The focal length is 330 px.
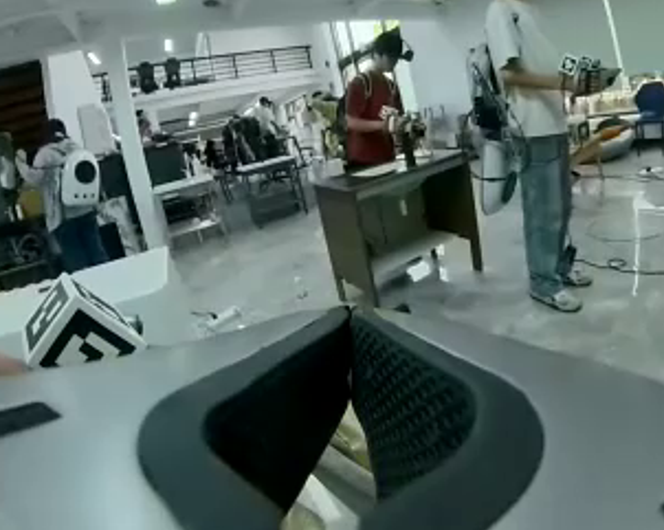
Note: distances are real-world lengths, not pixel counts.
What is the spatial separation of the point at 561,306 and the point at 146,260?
6.661 ft

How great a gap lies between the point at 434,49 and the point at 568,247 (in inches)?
159.93

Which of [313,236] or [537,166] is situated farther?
[313,236]

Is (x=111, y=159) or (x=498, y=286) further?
(x=111, y=159)

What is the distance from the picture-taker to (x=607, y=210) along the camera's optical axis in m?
2.001

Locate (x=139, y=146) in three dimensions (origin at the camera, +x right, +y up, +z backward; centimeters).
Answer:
(-219.2, 119.3, -330.0)

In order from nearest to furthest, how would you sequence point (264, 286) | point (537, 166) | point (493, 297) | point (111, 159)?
1. point (537, 166)
2. point (493, 297)
3. point (264, 286)
4. point (111, 159)

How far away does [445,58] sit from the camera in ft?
13.164

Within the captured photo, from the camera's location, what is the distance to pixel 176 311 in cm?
138.6

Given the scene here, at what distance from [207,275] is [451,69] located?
4211 millimetres

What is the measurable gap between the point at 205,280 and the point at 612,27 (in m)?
5.243

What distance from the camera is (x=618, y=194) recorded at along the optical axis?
2144mm

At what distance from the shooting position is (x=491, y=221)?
8.355ft

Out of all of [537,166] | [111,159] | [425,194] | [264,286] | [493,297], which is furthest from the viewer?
[111,159]

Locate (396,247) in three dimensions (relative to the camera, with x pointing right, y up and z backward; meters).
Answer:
(0.384, 0.096, -1.981)

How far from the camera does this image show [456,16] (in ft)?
11.758

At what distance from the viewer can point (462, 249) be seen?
7.423 feet

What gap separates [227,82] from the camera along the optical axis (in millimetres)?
3962

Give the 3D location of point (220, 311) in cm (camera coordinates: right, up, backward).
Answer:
(-72.4, -32.2, -223.3)

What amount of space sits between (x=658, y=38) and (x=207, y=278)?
17.736ft

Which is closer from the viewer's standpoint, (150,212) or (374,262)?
(374,262)

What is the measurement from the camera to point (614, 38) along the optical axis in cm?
252.8

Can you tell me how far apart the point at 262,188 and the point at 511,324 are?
11.422ft
